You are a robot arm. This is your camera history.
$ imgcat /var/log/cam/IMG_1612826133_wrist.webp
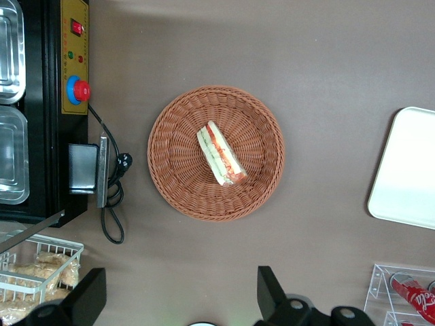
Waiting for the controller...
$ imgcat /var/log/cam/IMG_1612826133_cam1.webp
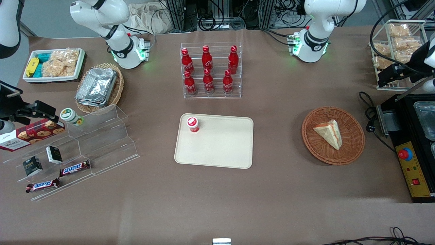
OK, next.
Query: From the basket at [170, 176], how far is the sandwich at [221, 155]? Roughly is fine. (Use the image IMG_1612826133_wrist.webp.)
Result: Roughly 150 mm.
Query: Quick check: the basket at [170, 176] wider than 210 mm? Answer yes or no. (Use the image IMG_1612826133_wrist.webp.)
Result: Yes.
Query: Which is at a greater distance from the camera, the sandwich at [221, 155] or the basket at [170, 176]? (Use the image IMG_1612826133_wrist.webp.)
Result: The basket.
